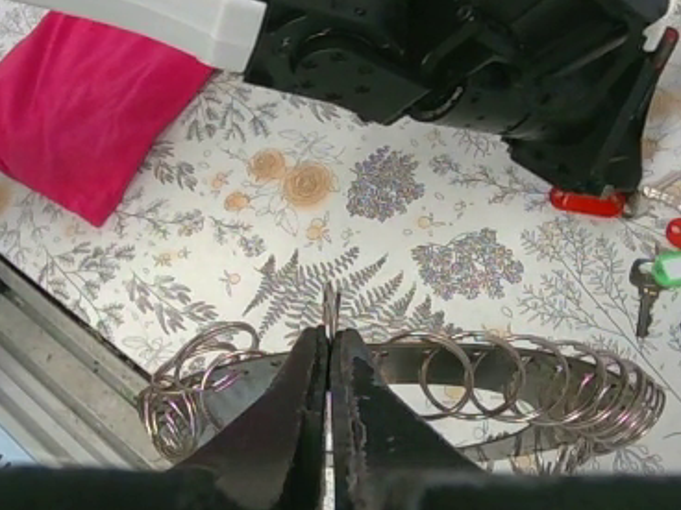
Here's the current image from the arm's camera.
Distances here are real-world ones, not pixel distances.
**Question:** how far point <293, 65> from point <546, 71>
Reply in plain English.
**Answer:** ~111 millimetres

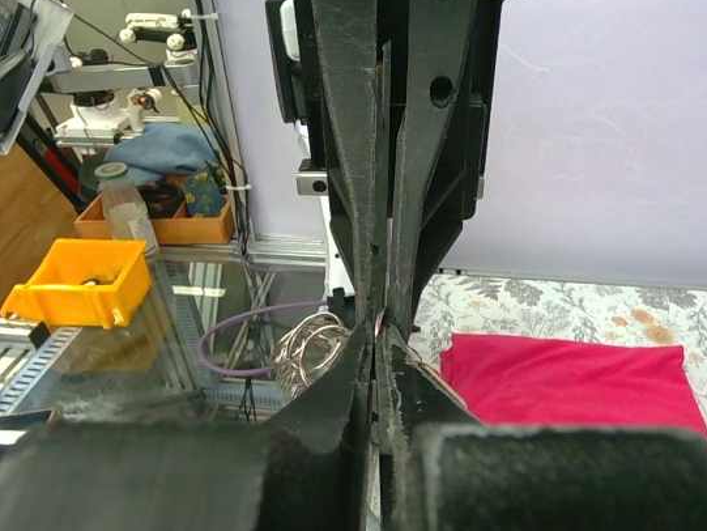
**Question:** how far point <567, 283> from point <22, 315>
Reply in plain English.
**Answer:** ~814 millimetres

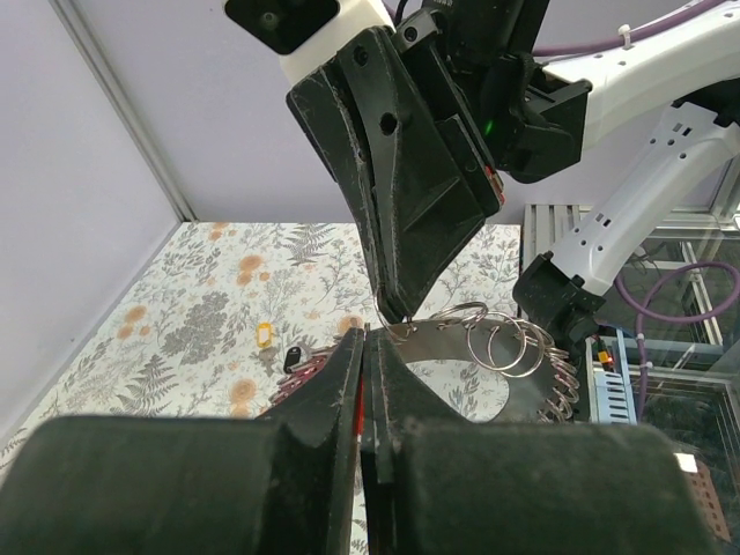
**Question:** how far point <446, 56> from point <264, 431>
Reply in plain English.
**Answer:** ~266 millimetres

